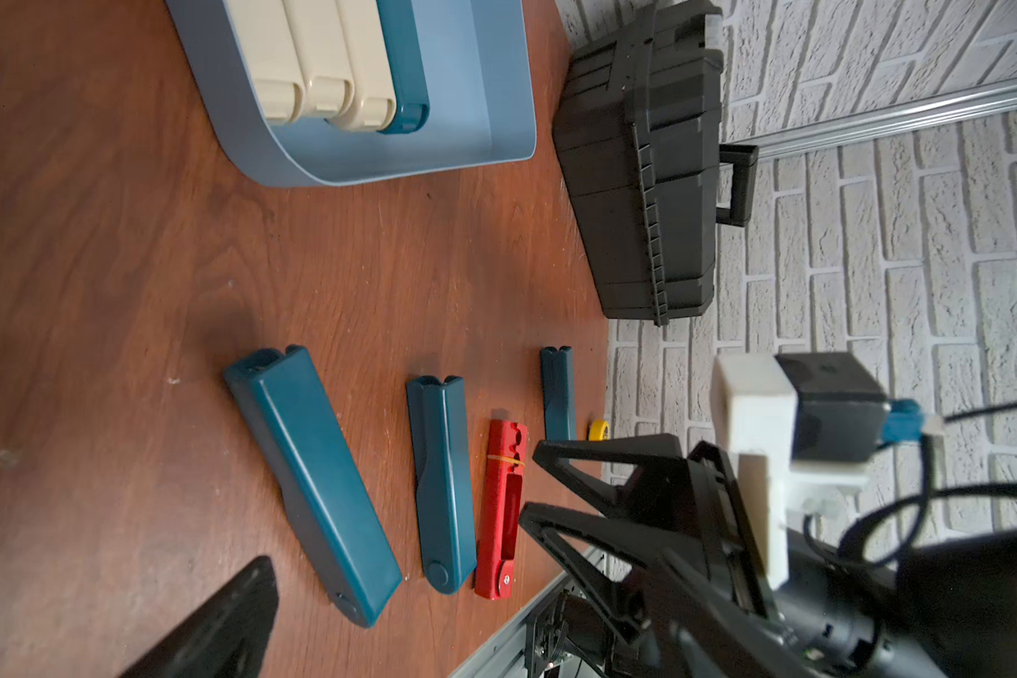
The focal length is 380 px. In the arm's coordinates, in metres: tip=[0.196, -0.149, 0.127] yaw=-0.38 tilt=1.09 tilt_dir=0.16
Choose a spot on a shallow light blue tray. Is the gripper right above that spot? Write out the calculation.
Shallow light blue tray: at (472, 38)
Where the gripper would land: (217, 477)
Offset right in the image ≈ 0.193 m
Offset up in the image ≈ 0.296 m
Image right, in the arm's axes = (cos(yaw), sin(yaw)) = (cos(-0.38), sin(-0.38)) = (0.929, -0.371)
Image up, in the arm's axes = (-sin(yaw), cos(yaw)) = (0.371, 0.929)
Move = offset right × image right + offset up × image up = 0.193 × (0.929, -0.371) + 0.296 × (0.371, 0.929) = (0.289, 0.203) m
Target = tip + move = (0.196, -0.149) + (0.289, 0.203) = (0.485, 0.054) m
Distance to move = √(0.289² + 0.203²) = 0.353 m
Lined up (within 0.02 m)? 0.353 ≥ 0.02, so no
